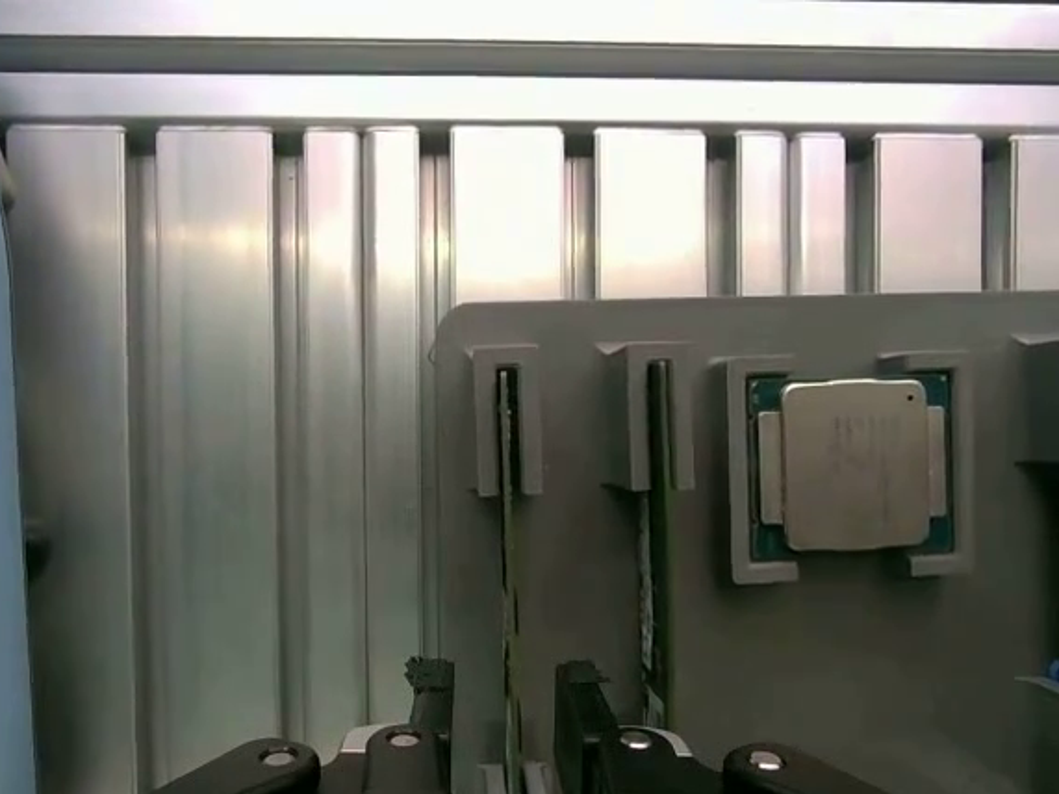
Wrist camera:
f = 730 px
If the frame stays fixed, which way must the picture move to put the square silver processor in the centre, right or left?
Left.

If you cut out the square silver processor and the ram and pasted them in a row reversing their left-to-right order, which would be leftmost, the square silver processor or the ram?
The square silver processor.

